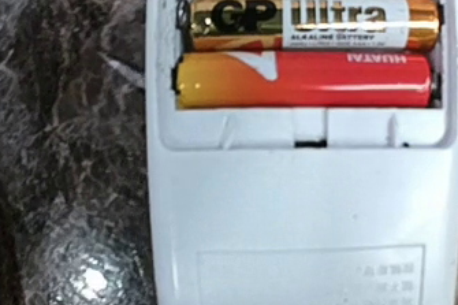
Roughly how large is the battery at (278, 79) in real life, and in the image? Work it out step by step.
True size ≈ 4.2 cm
Endpoints: (175, 80), (431, 78)
Size in pixels = √((431 − 175)² + (80 − 78)²) = 256 px
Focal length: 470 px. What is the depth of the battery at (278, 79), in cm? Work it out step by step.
Distance from the camera = focal length × true size ÷ size in pixels = 470 × 4.2 ÷ 256 = 7.7 cm
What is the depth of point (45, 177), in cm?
10.9
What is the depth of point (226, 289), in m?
0.073
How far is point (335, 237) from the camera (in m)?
0.073
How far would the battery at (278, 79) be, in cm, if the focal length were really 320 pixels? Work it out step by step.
Distance from the camera = focal length × true size ÷ size in pixels = 320 × 4.2 ÷ 256 = 5.2 cm
